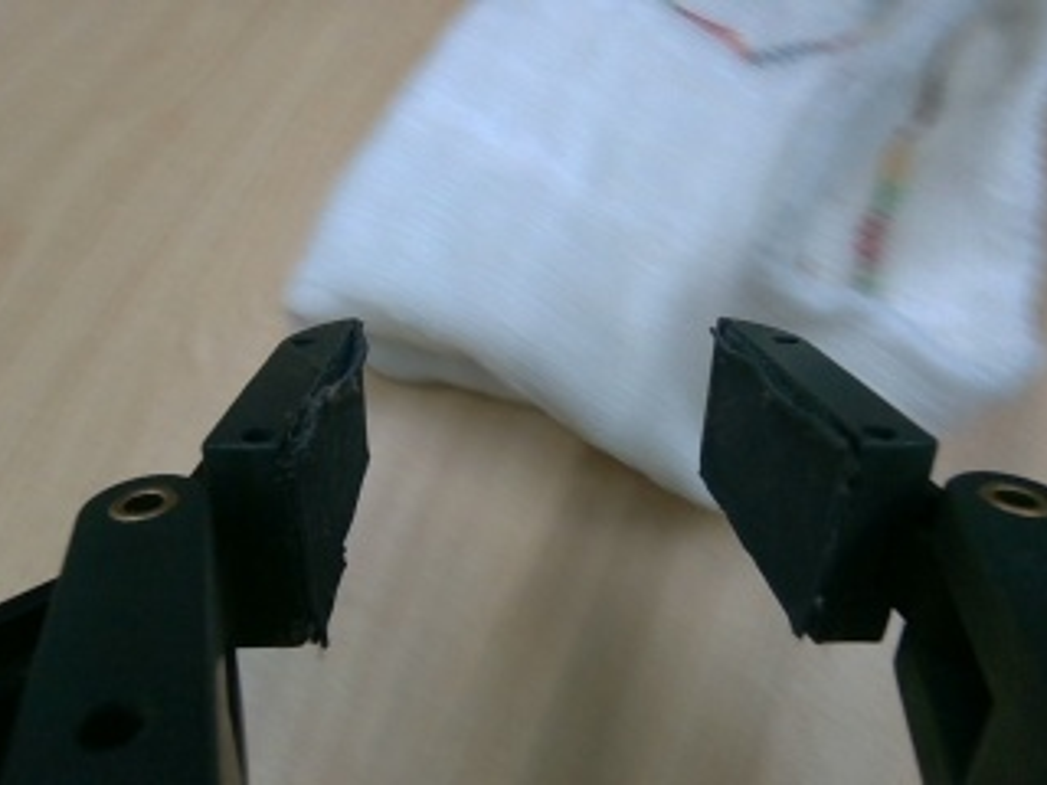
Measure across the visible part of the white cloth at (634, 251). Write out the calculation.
Real size ~ 16.6 cm
Edges: (312, 251), (1045, 251)
Apparent size = 1045 - 312 = 733 px
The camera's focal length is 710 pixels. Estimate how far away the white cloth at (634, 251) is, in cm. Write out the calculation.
Distance = focal length * real size / apparent size = 710 * 16.6 / 733 = 16.1 cm
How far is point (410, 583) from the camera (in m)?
0.144
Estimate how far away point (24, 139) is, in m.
0.217
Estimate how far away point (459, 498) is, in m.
0.150
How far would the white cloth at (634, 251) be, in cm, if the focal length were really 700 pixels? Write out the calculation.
Distance = focal length * real size / apparent size = 700 * 16.6 / 733 = 15.9 cm
